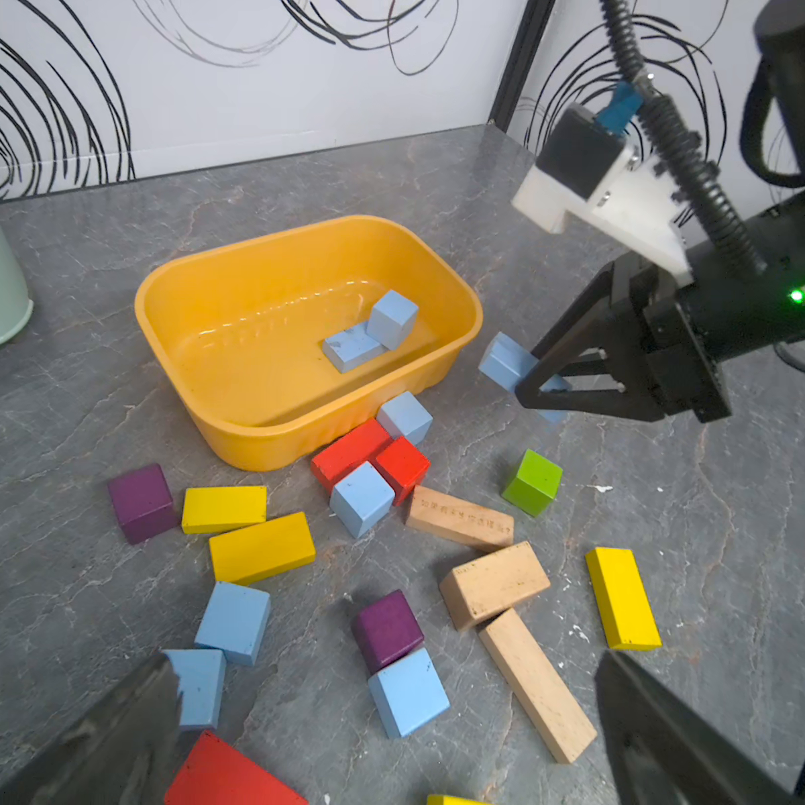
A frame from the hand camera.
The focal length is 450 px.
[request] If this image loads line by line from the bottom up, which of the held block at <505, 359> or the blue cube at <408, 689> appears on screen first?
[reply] the blue cube
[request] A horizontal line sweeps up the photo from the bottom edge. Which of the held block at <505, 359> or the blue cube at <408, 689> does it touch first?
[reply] the blue cube
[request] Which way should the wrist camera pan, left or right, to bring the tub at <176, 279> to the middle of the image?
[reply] left
